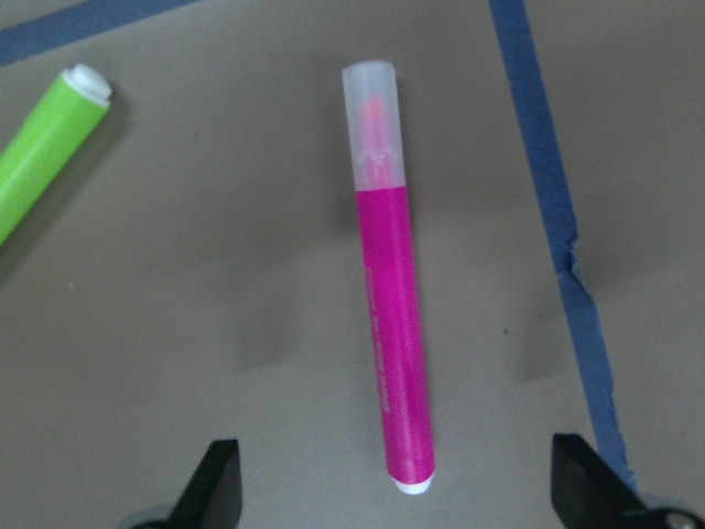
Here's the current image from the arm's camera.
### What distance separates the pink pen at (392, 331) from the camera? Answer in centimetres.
15.6 centimetres

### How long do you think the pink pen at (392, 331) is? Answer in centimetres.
13.2 centimetres

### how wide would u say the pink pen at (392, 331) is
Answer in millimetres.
15 millimetres

